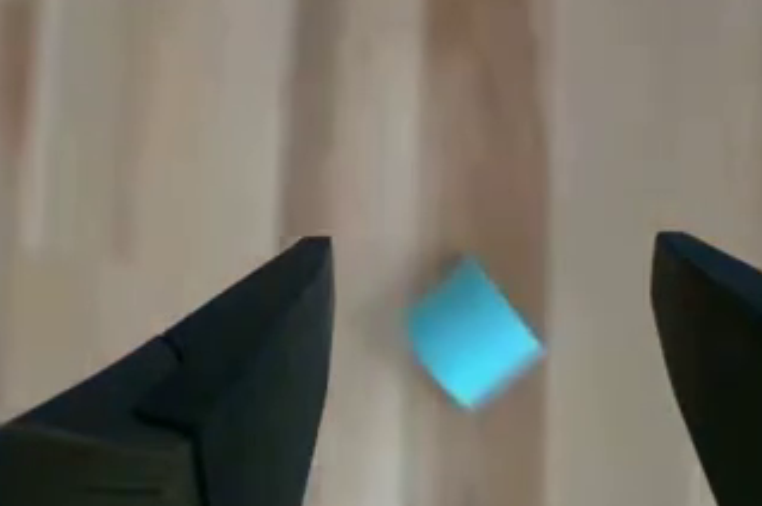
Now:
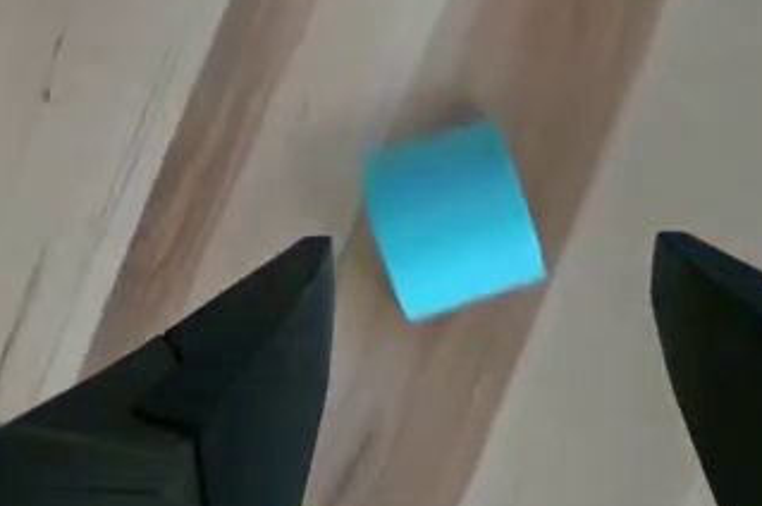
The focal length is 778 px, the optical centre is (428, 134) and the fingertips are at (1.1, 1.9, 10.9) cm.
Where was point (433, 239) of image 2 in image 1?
[460, 346]
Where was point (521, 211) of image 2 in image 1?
[510, 312]
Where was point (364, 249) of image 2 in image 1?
[421, 373]
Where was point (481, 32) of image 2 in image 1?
[445, 201]
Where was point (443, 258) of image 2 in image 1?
[470, 355]
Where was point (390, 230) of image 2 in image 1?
[431, 351]
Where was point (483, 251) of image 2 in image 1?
[493, 341]
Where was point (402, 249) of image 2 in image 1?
[443, 360]
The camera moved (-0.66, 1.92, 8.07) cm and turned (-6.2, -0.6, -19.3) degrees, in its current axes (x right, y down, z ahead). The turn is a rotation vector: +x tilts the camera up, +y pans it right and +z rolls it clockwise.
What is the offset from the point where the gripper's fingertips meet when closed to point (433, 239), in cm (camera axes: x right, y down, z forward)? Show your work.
Match in image 1: (460, 346)
Lens distortion: small, but there's too little parallax to triangulate reliably
Depth by eye: about 15.2 cm
Right of the camera = (x - centre x) * depth / focal length = (433 - 428) * 15.2 / 778 = 0.1 cm
Down from the camera = (y - centre y) * depth / focal length = (239 - 134) * 15.2 / 778 = 2.1 cm
From the fingertips = (right, down, depth) - fingertips = (0.1, 2.1, 15.2) - (1.1, 1.9, 10.9) = (-1.0, 0.2, 4.3) cm
Would the fingertips close on that exact spot? no
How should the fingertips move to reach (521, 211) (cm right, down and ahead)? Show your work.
Match in image 1: (510, 312)
Lens distortion: small
Without the rotation = (510, 312) rotated by (6.2, 0.6, 19.3) degrees = (468, 245)
Parallax in x = 468 - 521 = -53 px
Pixels from centre = 468 - 428 = 40 px
Depth = (focal length * move right - pixels from centre * move ahead) / parallax = (778 * (-0.66) - 40 * 8.07) / (-53) = (-513.48 - 322.8) / (-53) = -836.28 / (-53) = 15.8 cm
Right of the camera = (x - centre x) * depth / focal length = (521 - 428) * 15.8 / 778 = 1.9 cm
Down from the camera = (y - centre y) * depth / focal length = (211 - 134) * 15.8 / 778 = 1.6 cm
From the fingertips = (right, down, depth) - fingertips = (1.9, 1.6, 15.8) - (1.1, 1.9, 10.9) = (0.8, -0.3, 4.9) cm
Would the fingertips close on that exact spot? no
